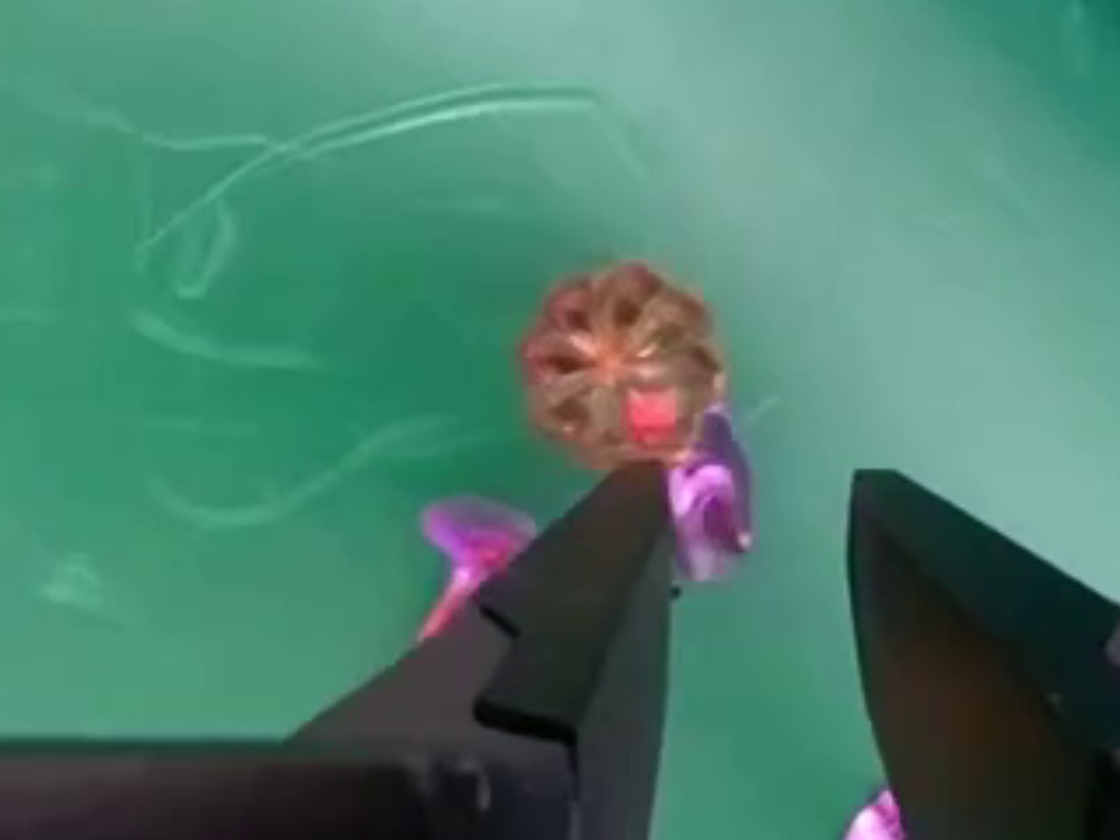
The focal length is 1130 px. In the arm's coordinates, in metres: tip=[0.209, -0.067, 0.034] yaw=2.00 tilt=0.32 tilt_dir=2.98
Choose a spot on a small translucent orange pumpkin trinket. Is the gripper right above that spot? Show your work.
Small translucent orange pumpkin trinket: at (596, 421)
Spot straight below the gripper: (710, 450)
Error right in the picture ~ -0.014 m
Error up in the picture ~ 0.004 m
Picture right, in the arm's axes = (cos(yaw), sin(yaw)) = (cos(2.00), sin(2.00)) = (-0.416, 0.909)
Picture up, in the arm's axes = (-sin(yaw), cos(yaw)) = (-0.909, -0.416)
Move = error right * picture right + error up * picture up = -0.014 * (-0.416, 0.909) + 0.004 * (-0.909, -0.416) = (0.002, -0.014) m
New position = tip + move = (0.209, -0.067) + (0.002, -0.014) = (0.211, -0.081) m
Distance to move = sqrt(0.002**2 + (-0.014)**2) = 0.014 m
Lined up (within 0.02 m)? 0.014 < 0.02, so yes
